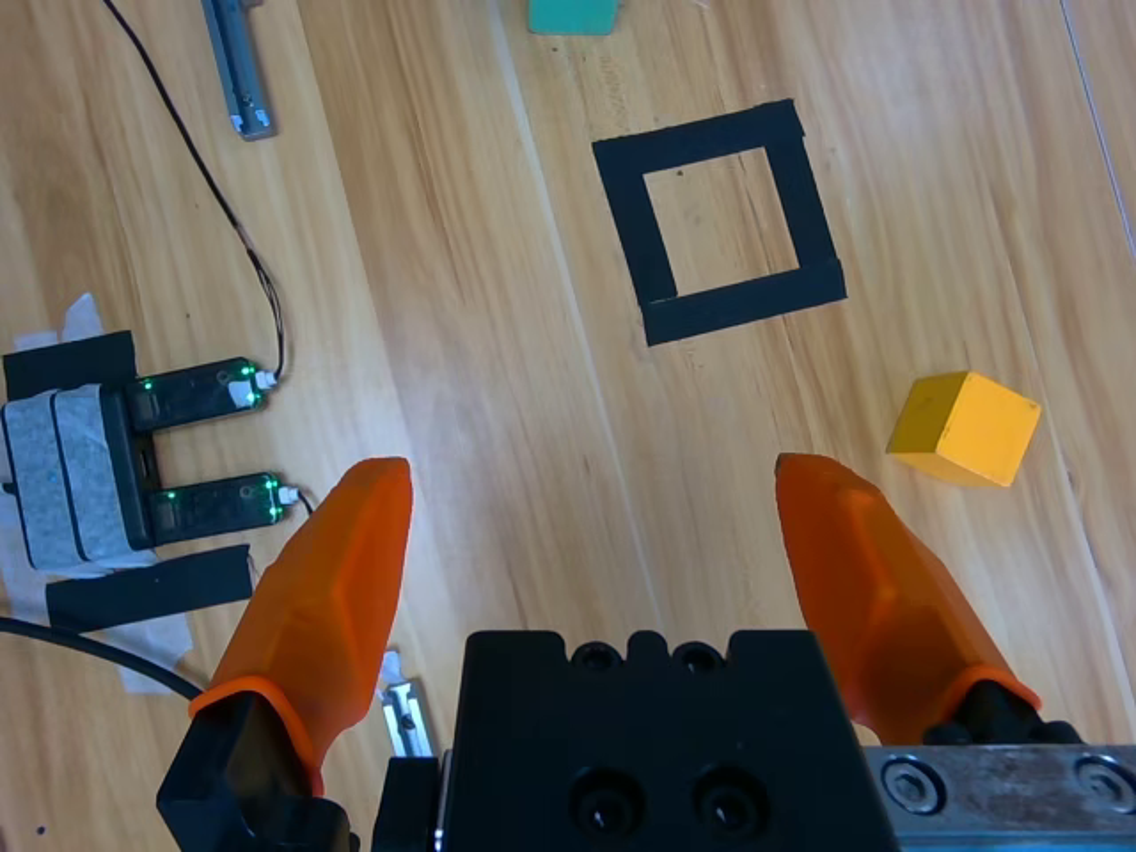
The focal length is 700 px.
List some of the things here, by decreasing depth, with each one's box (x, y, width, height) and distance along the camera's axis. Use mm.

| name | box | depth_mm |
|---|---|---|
| black square tape frame | [593, 99, 254, 247] | 333 |
| black electronic device | [124, 359, 151, 74] | 303 |
| yellow cube | [888, 371, 152, 115] | 300 |
| black electronic device | [147, 472, 139, 73] | 299 |

